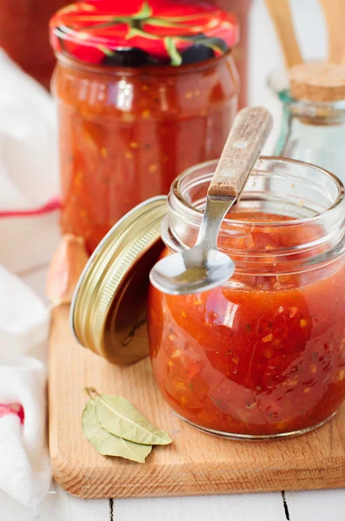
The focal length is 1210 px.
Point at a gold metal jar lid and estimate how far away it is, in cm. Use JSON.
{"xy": [119, 286], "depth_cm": 52.1}
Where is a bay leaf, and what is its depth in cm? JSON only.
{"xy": [127, 421], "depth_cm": 51.5}
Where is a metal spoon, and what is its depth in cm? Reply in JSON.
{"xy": [218, 206], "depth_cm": 47.1}
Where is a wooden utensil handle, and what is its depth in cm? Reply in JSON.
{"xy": [241, 151], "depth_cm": 49.9}
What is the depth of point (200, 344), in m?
0.487
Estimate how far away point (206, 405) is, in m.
0.498
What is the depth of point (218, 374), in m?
0.488
